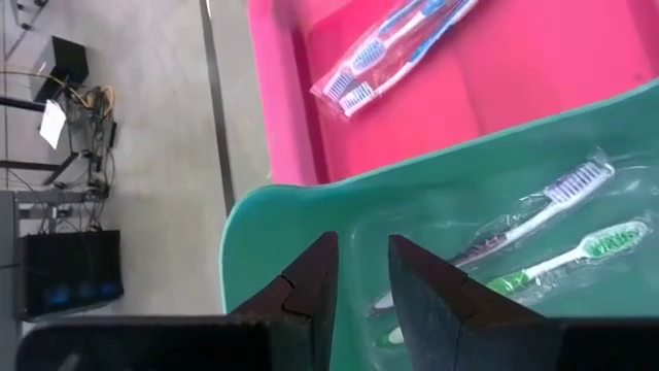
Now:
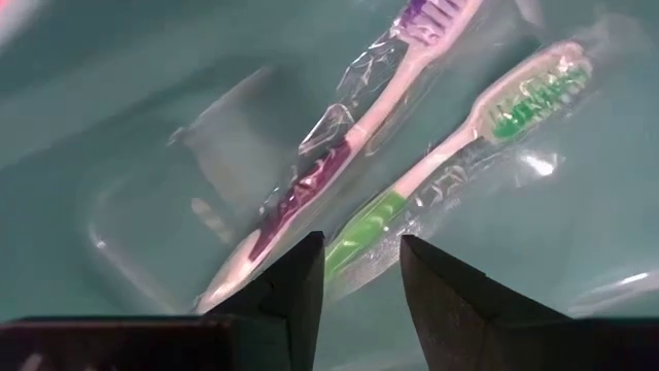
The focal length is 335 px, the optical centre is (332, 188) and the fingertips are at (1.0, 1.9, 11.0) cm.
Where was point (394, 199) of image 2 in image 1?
[522, 275]
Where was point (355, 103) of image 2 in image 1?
[516, 218]
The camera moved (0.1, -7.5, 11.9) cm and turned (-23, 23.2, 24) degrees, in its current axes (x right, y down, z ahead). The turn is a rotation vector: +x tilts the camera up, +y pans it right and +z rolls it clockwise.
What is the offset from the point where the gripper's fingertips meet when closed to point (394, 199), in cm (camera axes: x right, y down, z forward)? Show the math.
Match in image 1: (522, 275)
Lens distortion: small
Without the rotation = (522, 275) rotated by (23, -23.2, -24) degrees = (362, 89)
Disparity in y = 89 - 199 = -110 px
Pixels from centre = 89 - 188 = -99 px
Depth = (focal length · move down - pixels from centre · move ahead) / disparity = (335 · (-7.5) - (-99) · 11.9) / (-110) = (-2512.5 - (-1178.1)) / (-110) = -1334.4 / (-110) = 12.1 cm
Right of the camera = (x - centre x) · depth / focal length = (394 - 332) · 12.1 / 335 = 2.2 cm
Down from the camera = (y - centre y) · depth / focal length = (199 - 188) · 12.1 / 335 = 0.4 cm
From the fingertips = (right, down, depth) - fingertips = (2.2, 0.4, 12.1) - (1.0, 1.9, 11.0) = (1.2, -1.5, 1.1) cm
Would closing now pinch that exact spot? no
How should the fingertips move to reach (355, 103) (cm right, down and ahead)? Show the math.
Match in image 1: (516, 218)
Lens distortion: small
Without the rotation = (516, 218) rotated by (23, -23.2, -24) degrees = (343, 38)
Disparity in y = 38 - 103 = -65 px
Pixels from centre = 38 - 188 = -150 px
Depth = (focal length · move down - pixels from centre · move ahead) / disparity = (335 · (-7.5) - (-150) · 11.9) / (-65) = (-2512.5 - (-1785)) / (-65) = -727.5 / (-65) = 11.2 cm
Right of the camera = (x - centre x) · depth / focal length = (355 - 332) · 11.2 / 335 = 0.8 cm
Down from the camera = (y - centre y) · depth / focal length = (103 - 188) · 11.2 / 335 = -2.8 cm
From the fingertips = (right, down, depth) - fingertips = (0.8, -2.8, 11.2) - (1.0, 1.9, 11.0) = (-0.2, -4.7, 0.2) cm
Would closing now pinch that exact spot? no
